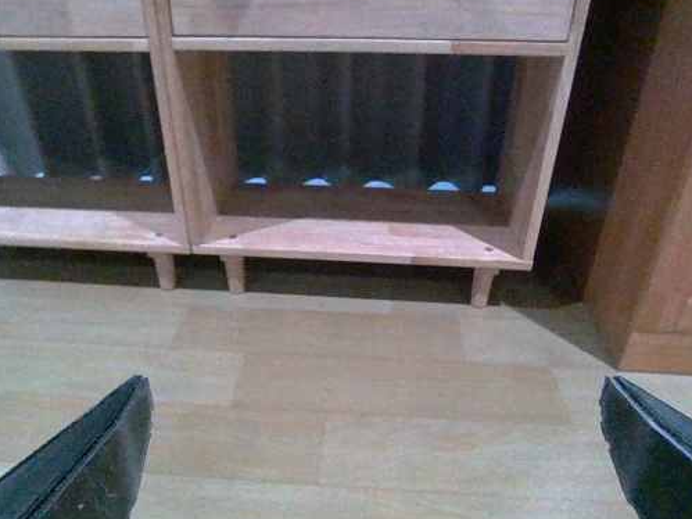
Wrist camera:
In this image, the depth of the point at (519, 297) is roughly 1041 millimeters.
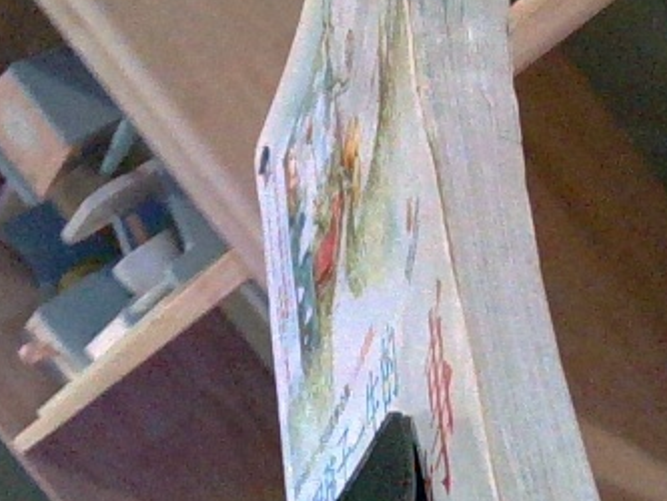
In this image, the depth of the point at (473, 491) is roughly 72 millimeters.
